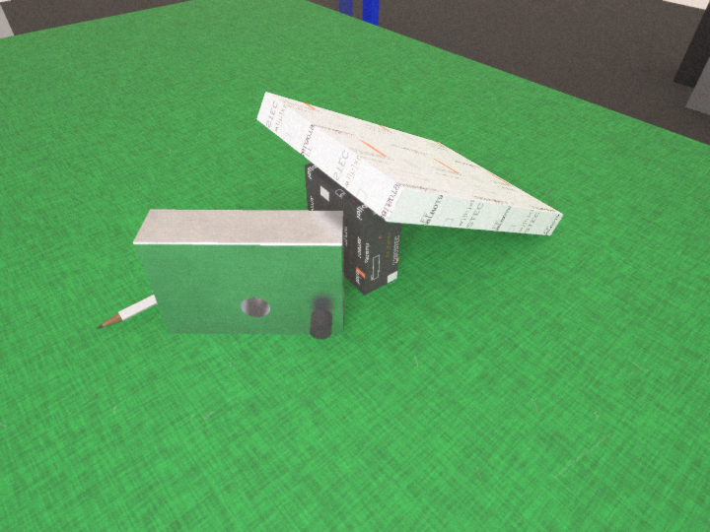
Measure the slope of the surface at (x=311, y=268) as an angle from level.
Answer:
90 degrees
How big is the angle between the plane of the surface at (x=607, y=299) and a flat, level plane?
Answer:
0 degrees
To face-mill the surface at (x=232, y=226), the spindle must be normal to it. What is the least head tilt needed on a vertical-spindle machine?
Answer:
0 degrees
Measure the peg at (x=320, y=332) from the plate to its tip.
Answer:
0.6 in
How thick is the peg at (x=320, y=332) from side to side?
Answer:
0.6 in
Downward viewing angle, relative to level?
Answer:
43 degrees
